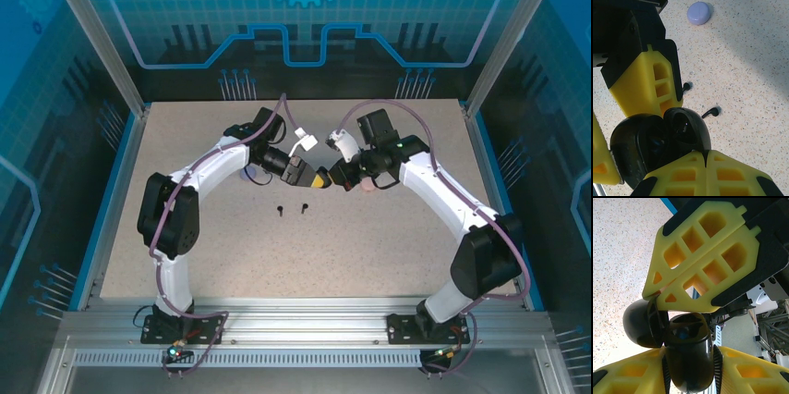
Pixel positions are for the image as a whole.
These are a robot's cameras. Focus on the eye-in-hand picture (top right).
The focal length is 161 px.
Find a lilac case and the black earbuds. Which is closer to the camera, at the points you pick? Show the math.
Lilac case: pixel (699, 12), depth ≈ 32.2 cm
Black earbuds: pixel (712, 112), depth ≈ 27.9 cm
Compare the depths: 27.9 < 32.2
Answer: black earbuds
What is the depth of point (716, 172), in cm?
6.6
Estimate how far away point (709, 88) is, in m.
0.30
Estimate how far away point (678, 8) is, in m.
0.36
